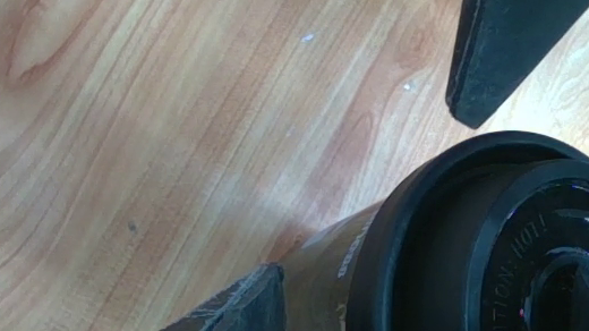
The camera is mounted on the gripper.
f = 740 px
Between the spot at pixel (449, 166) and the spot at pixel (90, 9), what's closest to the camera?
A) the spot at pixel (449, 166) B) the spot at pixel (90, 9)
A) the spot at pixel (449, 166)

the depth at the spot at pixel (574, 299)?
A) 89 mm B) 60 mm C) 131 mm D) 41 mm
C) 131 mm

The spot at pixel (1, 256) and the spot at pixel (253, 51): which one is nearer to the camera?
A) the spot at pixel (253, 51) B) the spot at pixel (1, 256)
B) the spot at pixel (1, 256)

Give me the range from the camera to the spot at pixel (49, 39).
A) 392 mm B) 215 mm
B) 215 mm

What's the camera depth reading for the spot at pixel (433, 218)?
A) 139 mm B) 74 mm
A) 139 mm

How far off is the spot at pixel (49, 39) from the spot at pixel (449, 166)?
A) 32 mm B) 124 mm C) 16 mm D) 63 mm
B) 124 mm

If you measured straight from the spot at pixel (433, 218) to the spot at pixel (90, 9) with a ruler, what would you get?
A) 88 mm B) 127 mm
B) 127 mm

